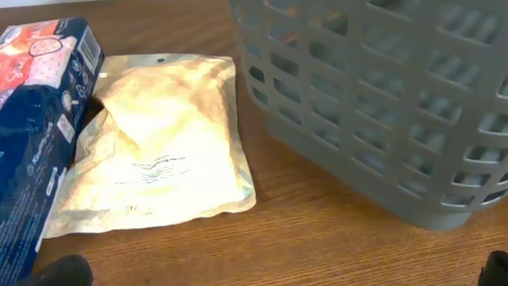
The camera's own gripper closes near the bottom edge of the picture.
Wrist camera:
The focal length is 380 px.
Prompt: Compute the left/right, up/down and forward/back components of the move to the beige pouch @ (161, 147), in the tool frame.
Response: It's 0.113 metres left, 0.067 metres down and 0.203 metres forward in the gripper's frame.

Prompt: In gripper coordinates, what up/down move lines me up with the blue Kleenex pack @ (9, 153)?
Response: You'd move 0.040 metres down.

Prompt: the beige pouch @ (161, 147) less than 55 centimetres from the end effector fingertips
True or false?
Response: True.

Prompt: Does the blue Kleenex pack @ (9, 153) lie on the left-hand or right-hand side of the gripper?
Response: Hmm, left.

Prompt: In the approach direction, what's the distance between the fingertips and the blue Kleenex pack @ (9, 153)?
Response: That'd be 0.141 metres.

